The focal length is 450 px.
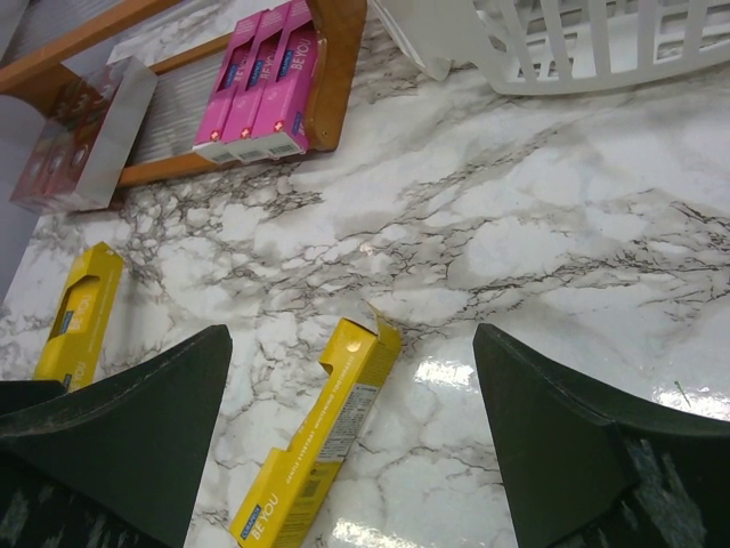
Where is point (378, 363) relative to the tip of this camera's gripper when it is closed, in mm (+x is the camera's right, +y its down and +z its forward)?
(12, 36, 138)

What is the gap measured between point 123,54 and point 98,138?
308 mm

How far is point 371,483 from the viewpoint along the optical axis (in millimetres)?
286

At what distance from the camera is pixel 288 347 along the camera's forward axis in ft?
1.170

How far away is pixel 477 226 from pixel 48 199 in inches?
20.49

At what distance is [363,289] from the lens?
13.36 inches

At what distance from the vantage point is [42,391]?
1.186ft

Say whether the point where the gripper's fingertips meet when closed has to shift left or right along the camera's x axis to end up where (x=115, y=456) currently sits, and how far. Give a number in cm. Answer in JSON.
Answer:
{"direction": "left", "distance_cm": 4.1}

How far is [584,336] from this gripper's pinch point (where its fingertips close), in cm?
16.7

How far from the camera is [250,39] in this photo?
0.442m

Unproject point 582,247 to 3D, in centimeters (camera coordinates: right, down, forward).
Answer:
(13.0, -1.8, 27.1)

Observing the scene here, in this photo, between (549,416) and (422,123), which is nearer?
(549,416)

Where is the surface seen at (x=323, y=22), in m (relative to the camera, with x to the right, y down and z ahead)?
(-0.039, -0.221, 0.387)

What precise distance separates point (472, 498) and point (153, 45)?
0.756 meters

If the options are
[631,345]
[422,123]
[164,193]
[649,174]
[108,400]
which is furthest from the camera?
[164,193]

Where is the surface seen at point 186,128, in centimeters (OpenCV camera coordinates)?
(-22.2, -18.1, 54.4)

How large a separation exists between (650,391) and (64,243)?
0.687 m

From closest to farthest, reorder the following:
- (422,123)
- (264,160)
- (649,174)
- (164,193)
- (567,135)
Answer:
1. (649,174)
2. (567,135)
3. (422,123)
4. (264,160)
5. (164,193)

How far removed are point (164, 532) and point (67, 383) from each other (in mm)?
356

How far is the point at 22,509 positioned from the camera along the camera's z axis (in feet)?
0.201

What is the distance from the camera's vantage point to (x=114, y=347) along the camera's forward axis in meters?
0.473

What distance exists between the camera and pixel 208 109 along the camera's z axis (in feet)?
1.394

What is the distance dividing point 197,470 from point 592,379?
102mm

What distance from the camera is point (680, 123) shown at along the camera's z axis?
266mm

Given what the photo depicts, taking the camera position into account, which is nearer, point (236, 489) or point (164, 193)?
point (236, 489)

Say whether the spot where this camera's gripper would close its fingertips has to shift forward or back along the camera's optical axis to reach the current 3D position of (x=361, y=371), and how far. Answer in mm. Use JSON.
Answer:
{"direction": "forward", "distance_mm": 127}

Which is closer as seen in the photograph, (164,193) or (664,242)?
(664,242)
